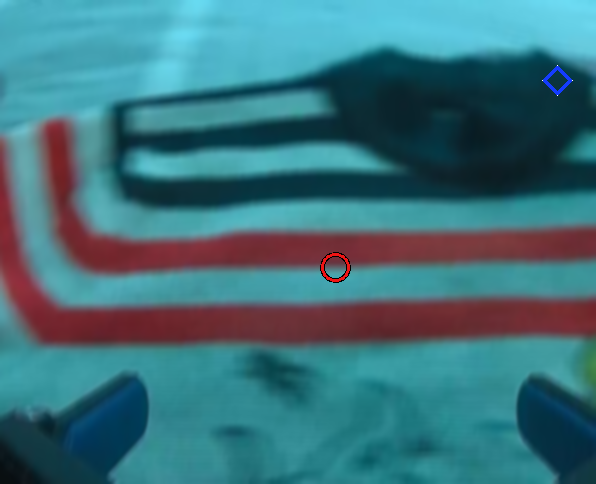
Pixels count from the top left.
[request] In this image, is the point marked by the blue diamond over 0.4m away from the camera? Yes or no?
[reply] no
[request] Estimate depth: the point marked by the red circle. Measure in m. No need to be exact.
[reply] 0.24
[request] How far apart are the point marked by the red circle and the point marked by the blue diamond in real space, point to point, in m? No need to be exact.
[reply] 0.18
